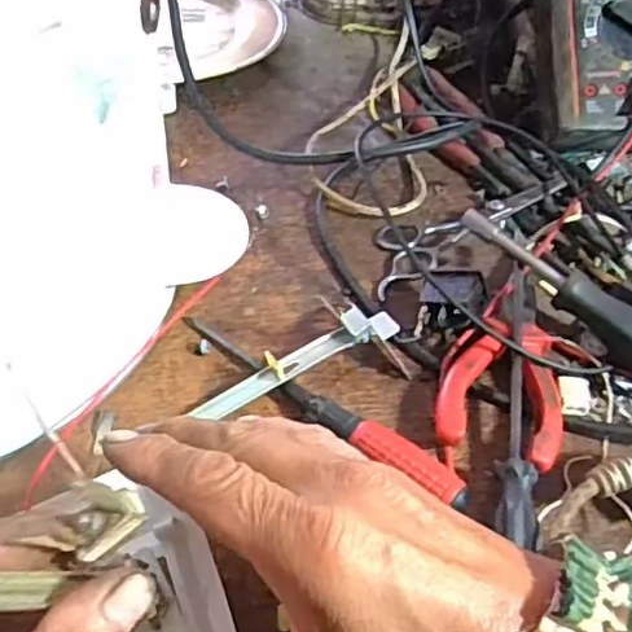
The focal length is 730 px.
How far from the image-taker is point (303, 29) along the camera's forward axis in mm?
598

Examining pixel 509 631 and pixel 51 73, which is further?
pixel 51 73

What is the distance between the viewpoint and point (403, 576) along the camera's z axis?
0.203 metres

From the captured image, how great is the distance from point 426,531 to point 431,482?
0.087m

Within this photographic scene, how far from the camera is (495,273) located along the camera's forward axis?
1.409 feet

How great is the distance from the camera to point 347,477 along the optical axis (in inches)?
8.94

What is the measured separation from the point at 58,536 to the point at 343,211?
28.6 centimetres

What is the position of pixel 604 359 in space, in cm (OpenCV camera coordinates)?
(15.0, 2.4, 37.7)

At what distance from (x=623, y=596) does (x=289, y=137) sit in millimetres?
363

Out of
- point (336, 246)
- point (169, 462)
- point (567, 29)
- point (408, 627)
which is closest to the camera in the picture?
point (408, 627)

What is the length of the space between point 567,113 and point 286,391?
0.870ft

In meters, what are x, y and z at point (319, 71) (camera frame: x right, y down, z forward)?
(0.003, -0.181, 0.558)

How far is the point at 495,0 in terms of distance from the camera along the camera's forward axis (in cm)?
61.0

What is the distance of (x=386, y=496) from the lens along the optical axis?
0.732 ft

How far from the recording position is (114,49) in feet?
0.863

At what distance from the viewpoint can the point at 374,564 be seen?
202 millimetres

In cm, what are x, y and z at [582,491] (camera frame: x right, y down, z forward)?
(11.3, 7.5, 30.2)

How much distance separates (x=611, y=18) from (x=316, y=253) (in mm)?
251

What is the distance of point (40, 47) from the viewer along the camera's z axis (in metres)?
0.227

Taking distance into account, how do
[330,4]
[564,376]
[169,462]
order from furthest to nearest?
1. [330,4]
2. [564,376]
3. [169,462]

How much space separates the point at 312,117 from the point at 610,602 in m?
0.387

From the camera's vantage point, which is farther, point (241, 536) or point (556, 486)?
point (556, 486)

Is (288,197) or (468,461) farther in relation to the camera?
(288,197)
